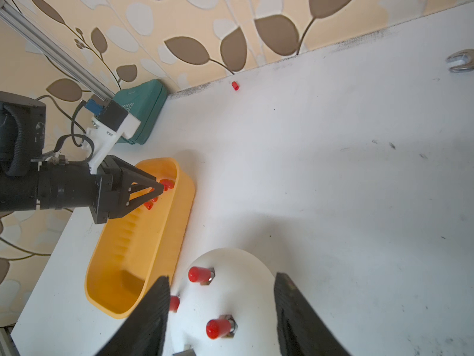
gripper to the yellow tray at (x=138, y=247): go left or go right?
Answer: left
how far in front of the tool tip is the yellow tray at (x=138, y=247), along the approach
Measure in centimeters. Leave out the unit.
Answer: 24.3
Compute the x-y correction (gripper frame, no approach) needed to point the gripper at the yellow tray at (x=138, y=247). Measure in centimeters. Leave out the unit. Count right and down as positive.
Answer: -17.1, 22.4
